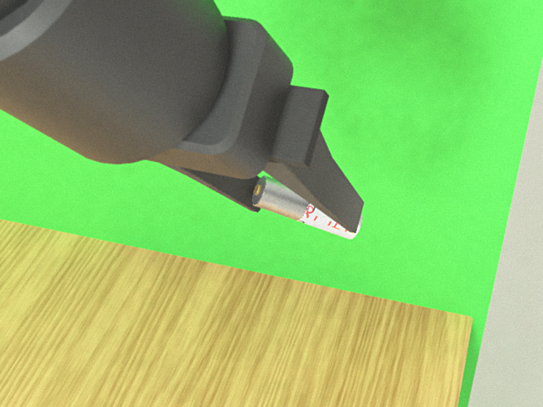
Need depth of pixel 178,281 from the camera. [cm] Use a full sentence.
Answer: From where the picture was taken, pixel 178,281 is about 71.3cm away.
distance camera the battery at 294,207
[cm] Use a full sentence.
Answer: From where the picture was taken, the battery at 294,207 is about 38.8cm away.
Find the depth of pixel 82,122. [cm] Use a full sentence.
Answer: Pixel 82,122 sits 21.7cm from the camera.
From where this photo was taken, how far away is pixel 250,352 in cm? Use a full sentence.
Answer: The distance from the camera to pixel 250,352 is 65.7cm.
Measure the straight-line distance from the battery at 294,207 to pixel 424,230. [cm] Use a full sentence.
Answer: Measured point to point, the battery at 294,207 and pixel 424,230 are 27.0cm apart.
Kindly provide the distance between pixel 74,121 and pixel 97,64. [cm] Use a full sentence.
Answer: Going straight from pixel 74,121 to pixel 97,64 covers 2.2cm.
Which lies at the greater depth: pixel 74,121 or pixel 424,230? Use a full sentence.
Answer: As for pixel 74,121 and pixel 424,230, the farther away is pixel 424,230.
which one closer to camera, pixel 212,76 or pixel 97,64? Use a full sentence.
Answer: Of pixel 212,76 and pixel 97,64, nearest the camera position is pixel 97,64.
